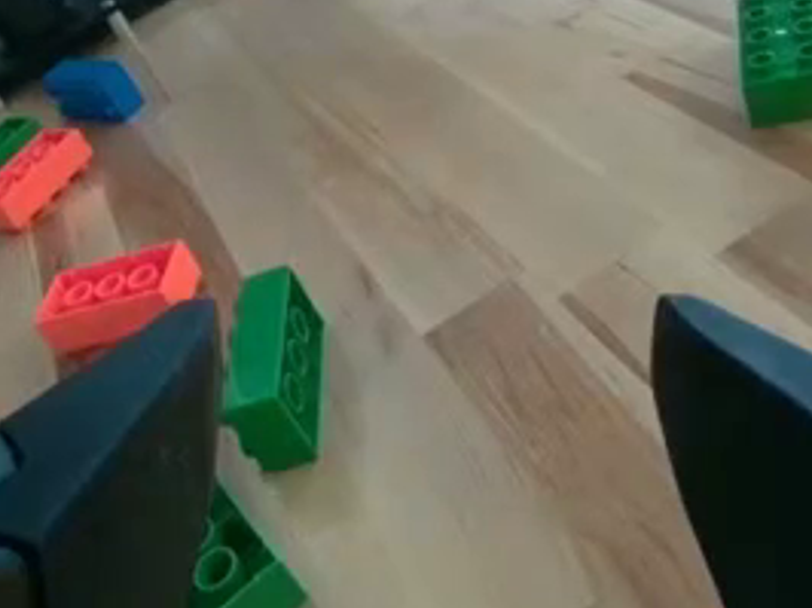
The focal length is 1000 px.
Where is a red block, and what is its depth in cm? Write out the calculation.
Pixel: (108, 297)
Edges: (36, 324), (196, 271)
Apparent size = √((196 - 36)² + (324 - 271)²) = 169 px
Physical size ≈ 7.1 cm
Depth = focal length · physical size / apparent size = 1000 · 7.1 / 169 = 42.0 cm
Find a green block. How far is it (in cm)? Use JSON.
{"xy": [795, 90], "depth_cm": 34.7}
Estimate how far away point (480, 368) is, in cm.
32.2
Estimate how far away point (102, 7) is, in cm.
72.5
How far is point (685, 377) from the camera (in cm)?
9.6
